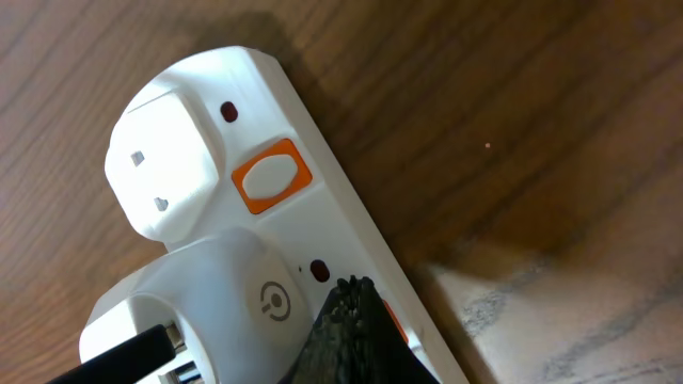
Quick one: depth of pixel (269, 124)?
10.3 cm from the camera.
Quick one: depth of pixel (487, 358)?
10.8 cm from the camera.
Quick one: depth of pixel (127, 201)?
11.9 cm from the camera.
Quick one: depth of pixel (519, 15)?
9.2 cm from the camera.
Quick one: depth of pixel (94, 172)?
17.4 cm from the camera.
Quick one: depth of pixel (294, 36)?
11.9 cm from the camera.
